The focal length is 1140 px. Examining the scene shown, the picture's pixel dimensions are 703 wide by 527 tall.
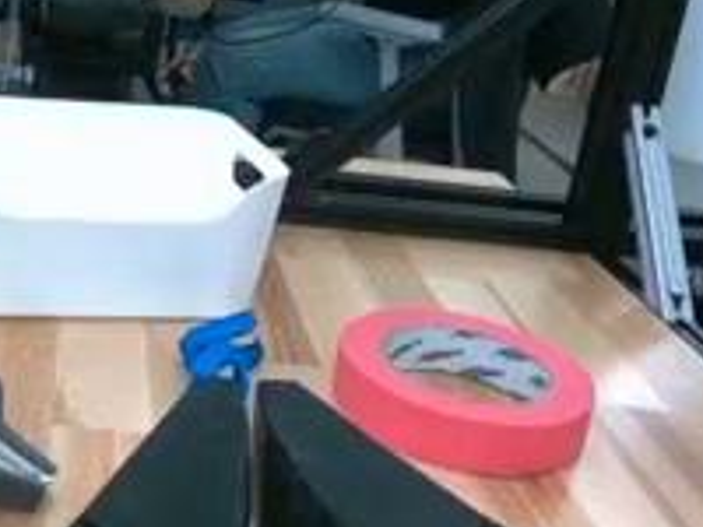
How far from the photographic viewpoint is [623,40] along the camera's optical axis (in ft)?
2.588

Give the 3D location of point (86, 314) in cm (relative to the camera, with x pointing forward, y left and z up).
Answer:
(57.0, 13.7, -2.6)

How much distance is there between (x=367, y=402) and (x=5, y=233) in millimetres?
189

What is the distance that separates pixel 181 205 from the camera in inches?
26.38

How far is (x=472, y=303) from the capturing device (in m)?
0.700

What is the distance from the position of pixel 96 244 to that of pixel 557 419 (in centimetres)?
22.9

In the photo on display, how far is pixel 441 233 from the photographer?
807mm

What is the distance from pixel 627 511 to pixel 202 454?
17.49 inches

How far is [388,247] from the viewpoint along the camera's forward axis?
0.771 metres

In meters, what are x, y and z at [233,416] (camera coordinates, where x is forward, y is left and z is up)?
(0.095, 0.010, -0.013)

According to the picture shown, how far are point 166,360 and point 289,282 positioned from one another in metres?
0.142

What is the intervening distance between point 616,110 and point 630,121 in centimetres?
1.2

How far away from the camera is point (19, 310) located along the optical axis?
1.820ft

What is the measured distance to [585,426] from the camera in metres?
0.530

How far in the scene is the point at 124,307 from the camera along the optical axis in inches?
22.72

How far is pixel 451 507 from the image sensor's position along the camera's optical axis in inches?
3.16

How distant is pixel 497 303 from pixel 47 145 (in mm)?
284

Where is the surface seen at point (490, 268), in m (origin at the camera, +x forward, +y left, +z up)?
(0.762, -0.085, -0.003)
